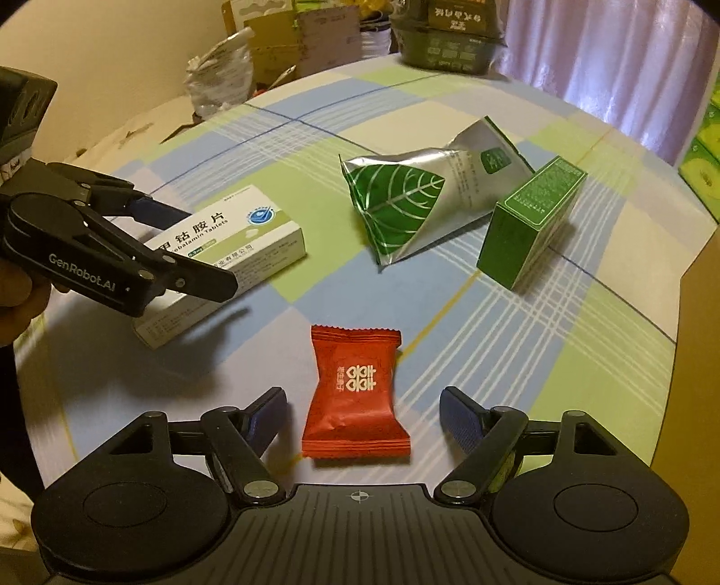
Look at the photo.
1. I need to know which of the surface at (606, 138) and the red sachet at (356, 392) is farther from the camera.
the surface at (606, 138)
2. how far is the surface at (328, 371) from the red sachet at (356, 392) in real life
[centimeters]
about 1.5 centimetres
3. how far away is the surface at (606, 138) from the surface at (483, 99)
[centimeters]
about 21.8 centimetres
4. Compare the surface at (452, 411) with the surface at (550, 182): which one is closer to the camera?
the surface at (452, 411)
